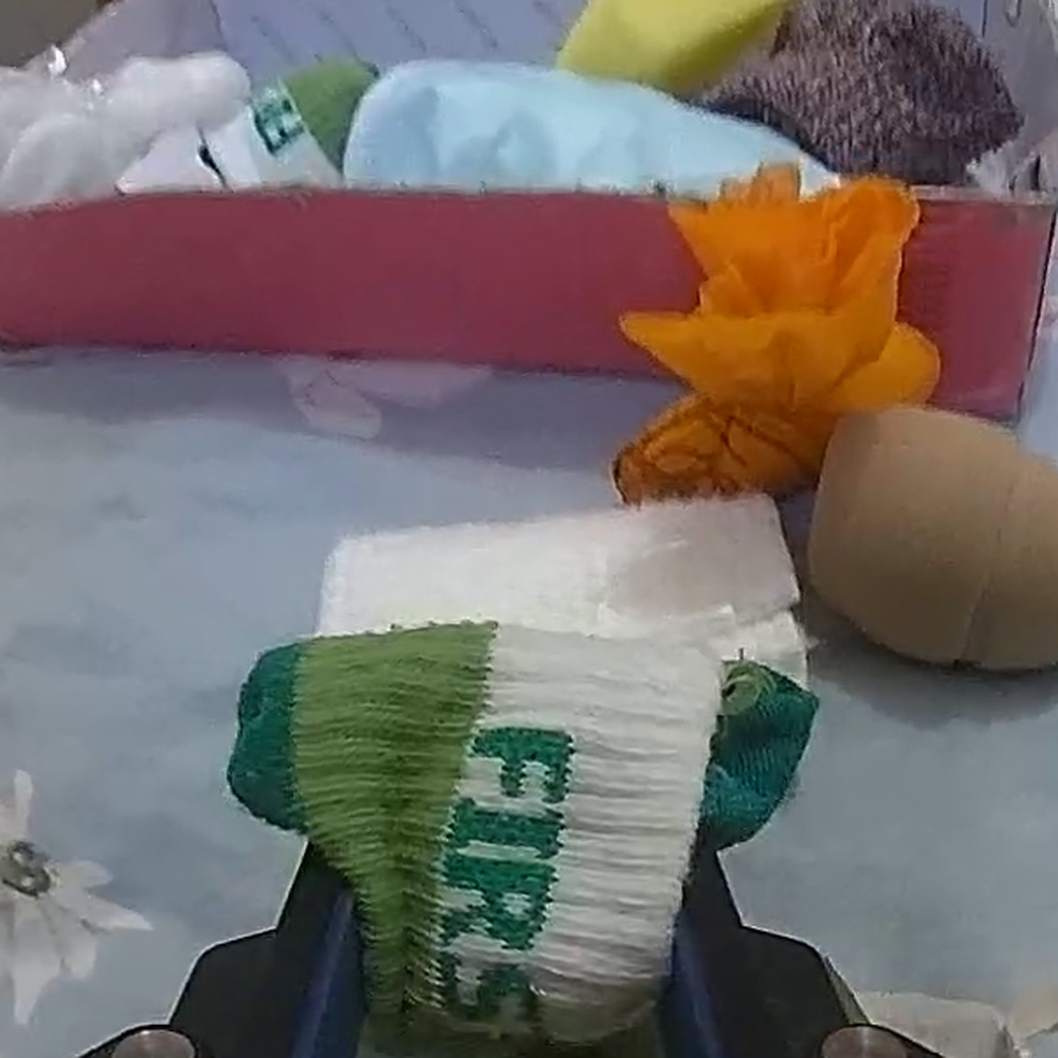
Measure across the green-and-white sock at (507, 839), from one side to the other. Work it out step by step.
Actual size ≈ 4.2 cm
Edge pixels: (483, 1029), (535, 632)
Size in the image = √((535 - 483)² + (1029 - 632)²) = 400 px
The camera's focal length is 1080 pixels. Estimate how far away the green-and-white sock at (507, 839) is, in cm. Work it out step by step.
Depth = focal length · actual size / size in the image = 1080 · 4.2 / 400 = 11.3 cm
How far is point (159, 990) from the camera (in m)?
0.152
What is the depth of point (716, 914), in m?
0.100
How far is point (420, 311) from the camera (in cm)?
22.5
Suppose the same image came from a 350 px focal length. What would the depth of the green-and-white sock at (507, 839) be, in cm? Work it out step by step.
Depth = focal length · actual size / size in the image = 350 · 4.2 / 400 = 3.7 cm
